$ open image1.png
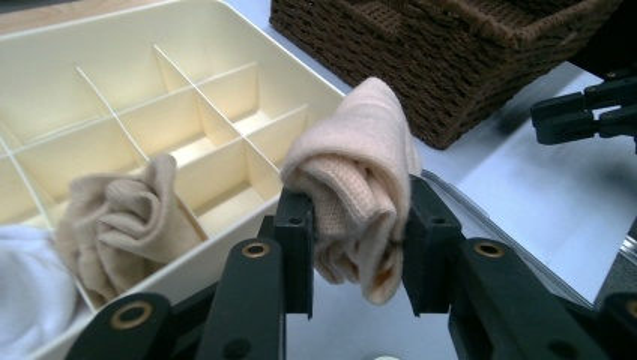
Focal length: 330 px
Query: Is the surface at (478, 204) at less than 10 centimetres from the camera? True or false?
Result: false
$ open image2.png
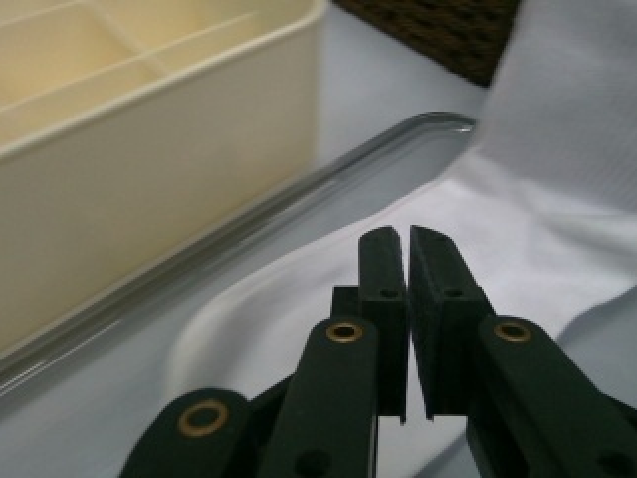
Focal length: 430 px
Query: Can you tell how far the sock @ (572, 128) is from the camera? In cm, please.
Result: approx. 17.7 centimetres
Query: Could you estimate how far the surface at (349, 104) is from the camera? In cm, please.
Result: approx. 24.5 centimetres
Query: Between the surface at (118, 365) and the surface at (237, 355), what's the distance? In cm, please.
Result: approx. 4.4 centimetres
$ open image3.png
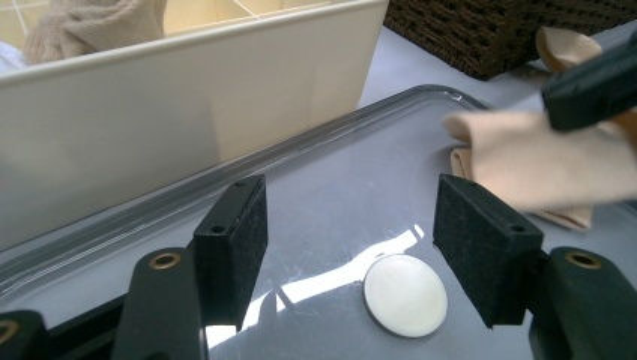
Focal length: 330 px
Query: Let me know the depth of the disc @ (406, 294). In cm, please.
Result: approx. 13.5 centimetres
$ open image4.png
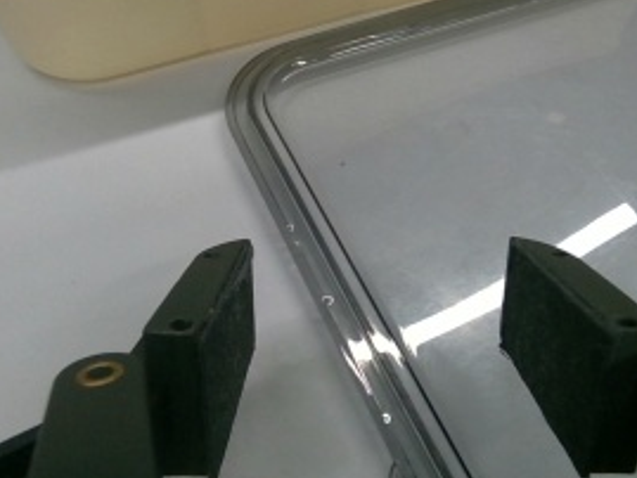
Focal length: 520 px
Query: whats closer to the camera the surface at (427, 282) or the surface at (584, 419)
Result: the surface at (584, 419)
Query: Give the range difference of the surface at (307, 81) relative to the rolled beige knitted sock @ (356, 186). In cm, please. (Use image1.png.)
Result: approx. 15.2 centimetres
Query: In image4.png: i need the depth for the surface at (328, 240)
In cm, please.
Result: approx. 13.8 centimetres
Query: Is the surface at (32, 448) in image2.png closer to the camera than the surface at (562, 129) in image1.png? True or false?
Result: true
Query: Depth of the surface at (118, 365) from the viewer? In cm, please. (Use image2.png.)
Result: approx. 16.3 centimetres
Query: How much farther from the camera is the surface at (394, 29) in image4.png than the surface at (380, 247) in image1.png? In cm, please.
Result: 9.4 centimetres
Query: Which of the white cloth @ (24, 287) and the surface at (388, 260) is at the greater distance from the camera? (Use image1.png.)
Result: the white cloth @ (24, 287)
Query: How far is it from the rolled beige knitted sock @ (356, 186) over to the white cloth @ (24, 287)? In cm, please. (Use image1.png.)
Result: approx. 14.4 centimetres
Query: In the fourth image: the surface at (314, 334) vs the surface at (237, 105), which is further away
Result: the surface at (237, 105)
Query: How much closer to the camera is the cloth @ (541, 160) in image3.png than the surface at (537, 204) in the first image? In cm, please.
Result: 11.9 centimetres
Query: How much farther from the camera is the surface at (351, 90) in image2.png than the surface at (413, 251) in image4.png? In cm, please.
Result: 11.6 centimetres
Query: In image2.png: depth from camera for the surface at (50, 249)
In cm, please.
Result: approx. 14.8 centimetres
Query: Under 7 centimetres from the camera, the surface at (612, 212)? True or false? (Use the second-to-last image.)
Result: false
